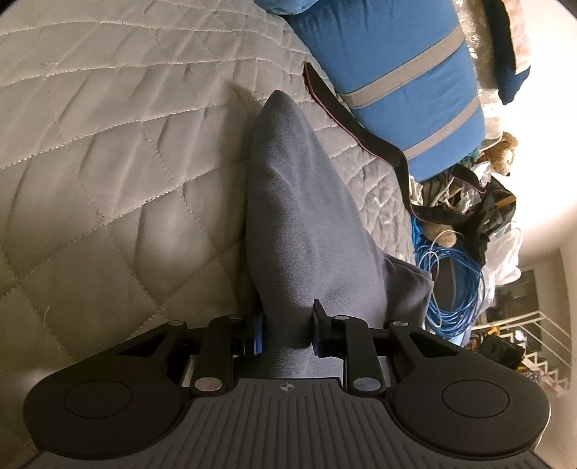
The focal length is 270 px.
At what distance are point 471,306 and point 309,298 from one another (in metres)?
0.809

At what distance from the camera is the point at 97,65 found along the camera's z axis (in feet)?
0.311

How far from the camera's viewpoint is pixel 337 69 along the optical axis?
15.25 inches

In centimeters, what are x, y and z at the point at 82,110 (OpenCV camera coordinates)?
(-9.7, -6.3, 8.9)

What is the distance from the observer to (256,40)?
0.749 ft

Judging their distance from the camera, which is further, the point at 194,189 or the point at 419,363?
the point at 194,189

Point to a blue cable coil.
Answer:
(451, 288)

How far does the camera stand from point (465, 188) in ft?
2.239

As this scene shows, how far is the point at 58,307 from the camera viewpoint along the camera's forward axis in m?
0.072

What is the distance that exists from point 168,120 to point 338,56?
1.211ft

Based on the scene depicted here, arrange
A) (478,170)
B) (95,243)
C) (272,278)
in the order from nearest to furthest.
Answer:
(95,243)
(272,278)
(478,170)

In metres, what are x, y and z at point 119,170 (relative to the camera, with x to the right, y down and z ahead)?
(-0.077, -0.034, 0.104)

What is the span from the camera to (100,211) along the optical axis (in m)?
0.094

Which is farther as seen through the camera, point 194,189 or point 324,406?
point 194,189

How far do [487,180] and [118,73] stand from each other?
104.6 centimetres

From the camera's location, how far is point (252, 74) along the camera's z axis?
0.673 feet

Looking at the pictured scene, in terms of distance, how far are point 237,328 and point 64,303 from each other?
0.232 feet

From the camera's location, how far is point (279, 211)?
0.457 feet
